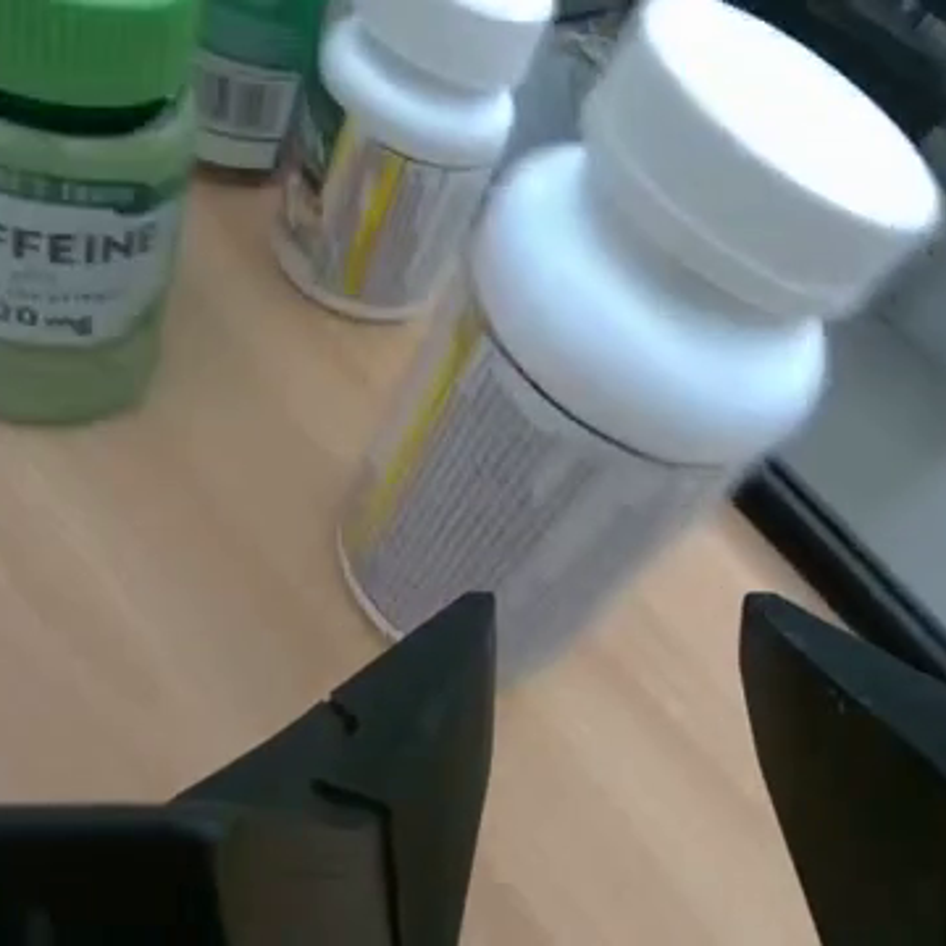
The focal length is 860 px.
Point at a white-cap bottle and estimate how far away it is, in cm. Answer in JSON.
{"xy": [392, 145], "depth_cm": 20.1}
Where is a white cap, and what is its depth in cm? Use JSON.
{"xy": [755, 161], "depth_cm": 10.5}
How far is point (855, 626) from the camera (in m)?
0.320
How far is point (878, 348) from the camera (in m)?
2.314
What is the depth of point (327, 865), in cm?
4.8
